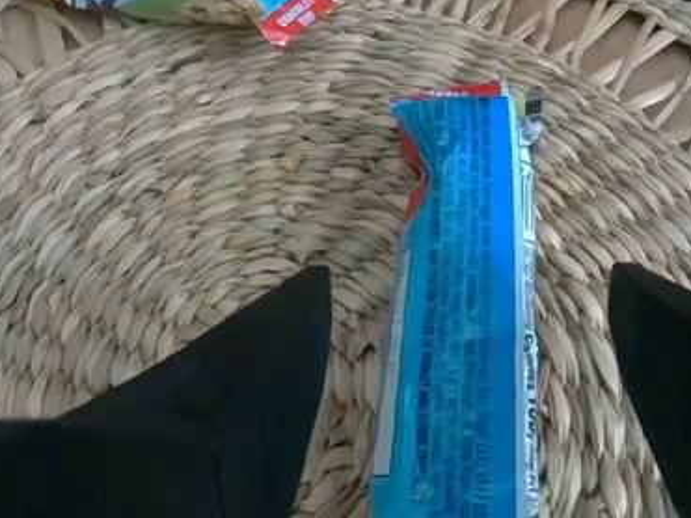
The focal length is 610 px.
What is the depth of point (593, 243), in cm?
15.4
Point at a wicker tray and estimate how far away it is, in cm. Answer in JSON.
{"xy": [88, 220], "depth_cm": 15.9}
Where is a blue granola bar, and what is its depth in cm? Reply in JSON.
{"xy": [455, 295], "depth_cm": 12.0}
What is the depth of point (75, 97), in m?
0.181
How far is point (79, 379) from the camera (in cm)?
13.8
